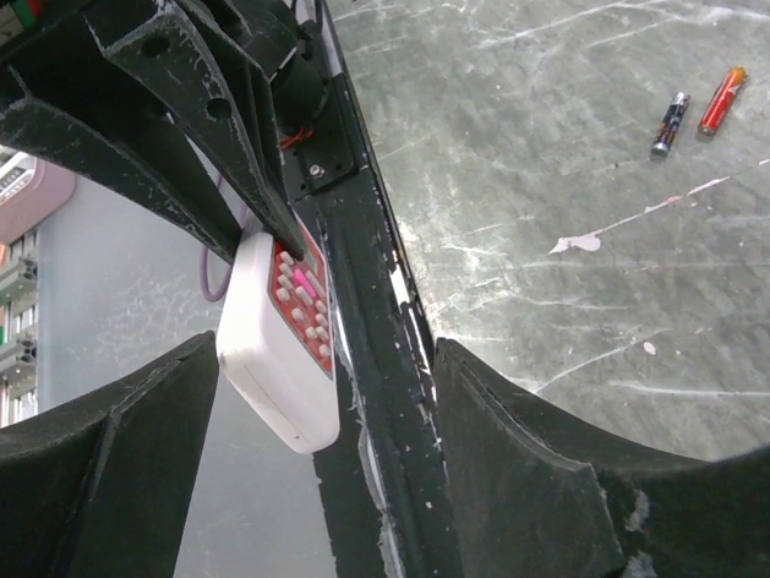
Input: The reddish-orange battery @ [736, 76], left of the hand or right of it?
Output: For the reddish-orange battery @ [736, 76], it's right.
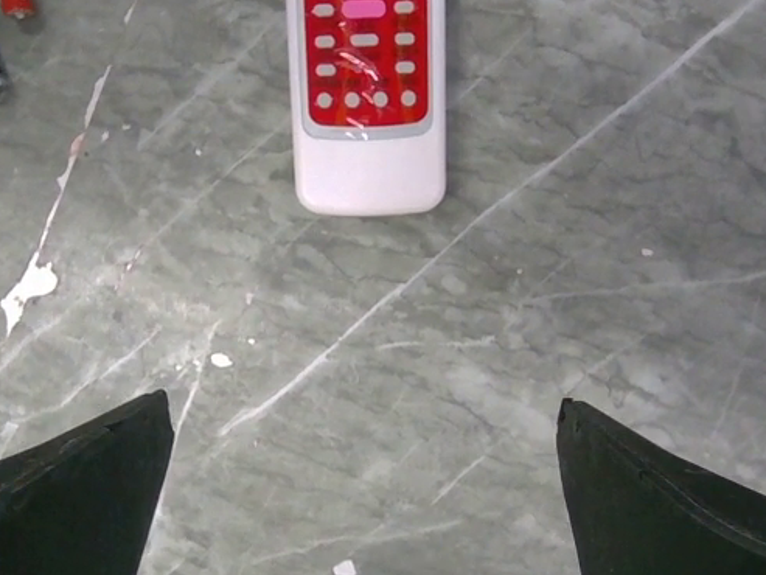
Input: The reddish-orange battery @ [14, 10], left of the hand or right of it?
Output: For the reddish-orange battery @ [14, 10], it's left.
